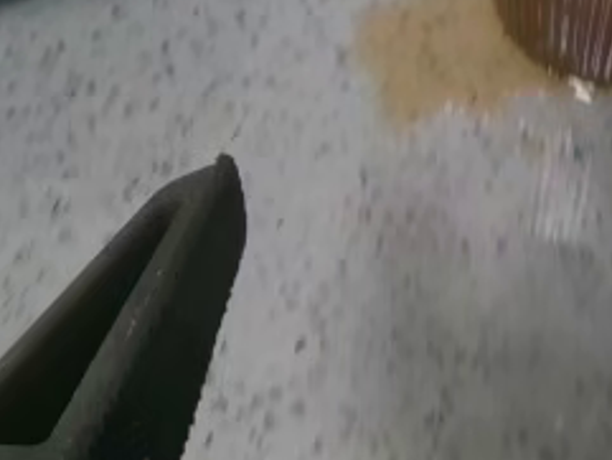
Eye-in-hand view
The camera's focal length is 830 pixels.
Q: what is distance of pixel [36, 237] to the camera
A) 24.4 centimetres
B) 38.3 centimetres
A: A)
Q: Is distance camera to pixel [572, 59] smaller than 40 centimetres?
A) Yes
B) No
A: A)
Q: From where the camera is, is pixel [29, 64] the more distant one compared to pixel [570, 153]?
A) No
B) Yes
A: B)
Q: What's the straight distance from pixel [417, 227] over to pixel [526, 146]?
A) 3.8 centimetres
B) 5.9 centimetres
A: A)
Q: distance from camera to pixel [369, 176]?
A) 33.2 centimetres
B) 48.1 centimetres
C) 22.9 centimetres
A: C)
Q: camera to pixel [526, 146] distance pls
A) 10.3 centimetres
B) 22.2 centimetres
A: B)
